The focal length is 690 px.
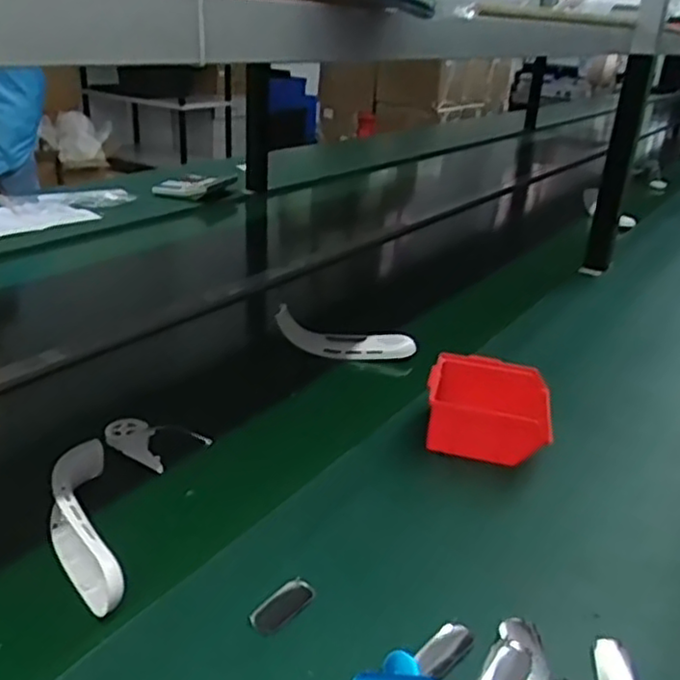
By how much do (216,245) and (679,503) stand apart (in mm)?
1370

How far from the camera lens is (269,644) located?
511 millimetres

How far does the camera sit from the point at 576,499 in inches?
27.17

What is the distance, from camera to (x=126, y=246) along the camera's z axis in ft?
6.606

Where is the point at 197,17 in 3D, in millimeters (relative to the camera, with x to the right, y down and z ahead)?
(-85, -193, 415)

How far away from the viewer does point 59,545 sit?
0.598 metres

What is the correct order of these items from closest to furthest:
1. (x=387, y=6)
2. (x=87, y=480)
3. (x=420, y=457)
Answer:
(x=387, y=6)
(x=87, y=480)
(x=420, y=457)

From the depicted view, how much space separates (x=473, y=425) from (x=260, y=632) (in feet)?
1.015

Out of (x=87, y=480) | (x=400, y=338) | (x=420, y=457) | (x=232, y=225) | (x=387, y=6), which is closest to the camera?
(x=387, y=6)

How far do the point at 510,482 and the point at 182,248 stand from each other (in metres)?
1.402

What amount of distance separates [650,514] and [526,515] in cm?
12.2

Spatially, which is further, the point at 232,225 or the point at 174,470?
the point at 232,225

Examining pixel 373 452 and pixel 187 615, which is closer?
pixel 187 615

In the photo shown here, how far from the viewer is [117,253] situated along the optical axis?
6.739 ft

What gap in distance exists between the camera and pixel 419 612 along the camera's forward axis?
1.821ft

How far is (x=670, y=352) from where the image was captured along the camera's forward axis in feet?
3.367

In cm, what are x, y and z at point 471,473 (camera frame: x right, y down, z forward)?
(13.8, 14.0, 72.6)

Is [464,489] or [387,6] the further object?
[464,489]

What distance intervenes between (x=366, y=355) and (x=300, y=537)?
393mm

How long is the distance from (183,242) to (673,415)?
4.528 ft

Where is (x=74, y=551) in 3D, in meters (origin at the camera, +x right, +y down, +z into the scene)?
(-0.225, 0.179, 0.589)

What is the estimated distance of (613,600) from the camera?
561mm

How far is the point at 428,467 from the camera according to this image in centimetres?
72.7
